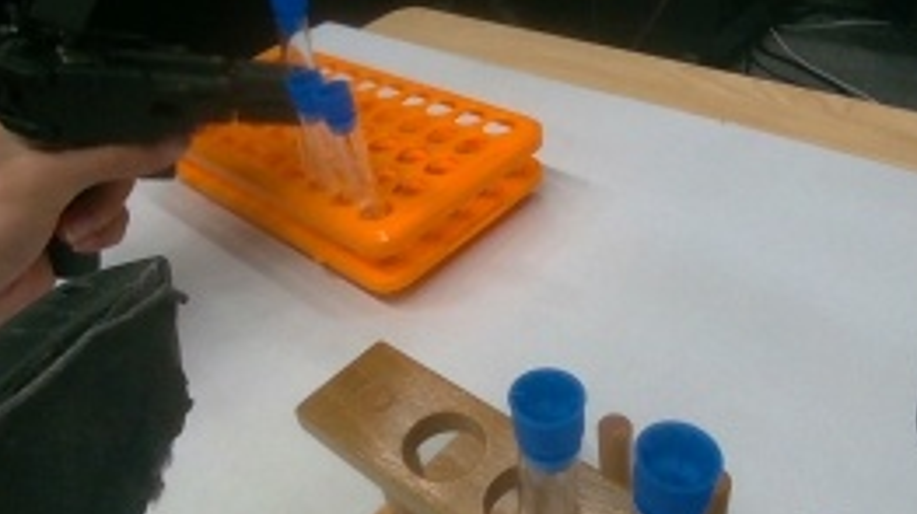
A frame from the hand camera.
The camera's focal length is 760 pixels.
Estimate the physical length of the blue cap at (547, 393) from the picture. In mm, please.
21 millimetres
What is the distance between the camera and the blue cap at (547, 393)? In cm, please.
16.4 centimetres
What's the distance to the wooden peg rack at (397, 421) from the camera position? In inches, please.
8.4 inches
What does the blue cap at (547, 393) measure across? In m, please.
0.014 metres
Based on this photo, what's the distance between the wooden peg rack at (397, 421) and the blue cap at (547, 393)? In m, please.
0.064 metres
